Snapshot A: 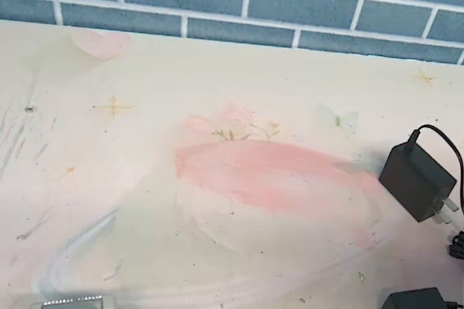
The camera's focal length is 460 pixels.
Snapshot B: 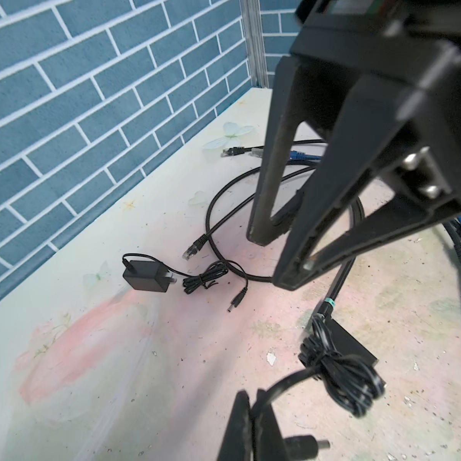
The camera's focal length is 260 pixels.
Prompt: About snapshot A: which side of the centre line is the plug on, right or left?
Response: right

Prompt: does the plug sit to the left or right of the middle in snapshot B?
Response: left

